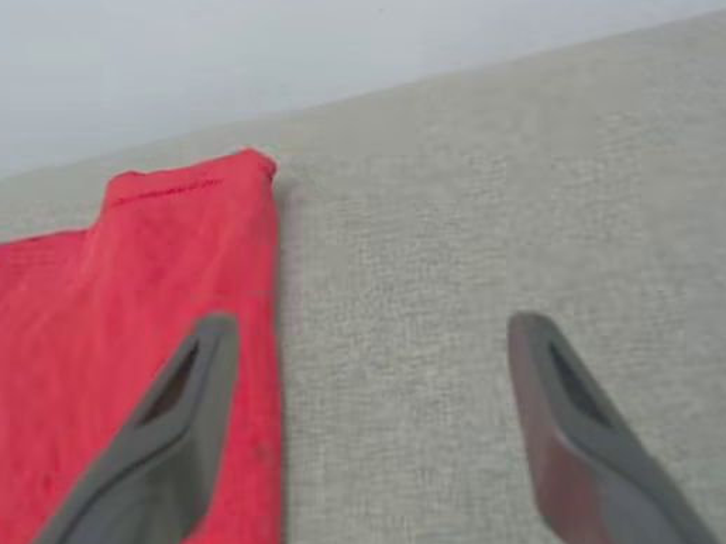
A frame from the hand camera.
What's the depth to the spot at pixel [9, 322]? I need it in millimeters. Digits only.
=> 309
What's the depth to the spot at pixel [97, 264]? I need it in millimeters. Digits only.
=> 313
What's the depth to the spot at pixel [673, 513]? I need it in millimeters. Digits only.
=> 74
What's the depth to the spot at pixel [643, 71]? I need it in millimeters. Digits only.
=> 339
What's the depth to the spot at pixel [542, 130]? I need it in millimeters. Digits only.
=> 321
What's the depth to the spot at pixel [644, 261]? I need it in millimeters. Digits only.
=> 247
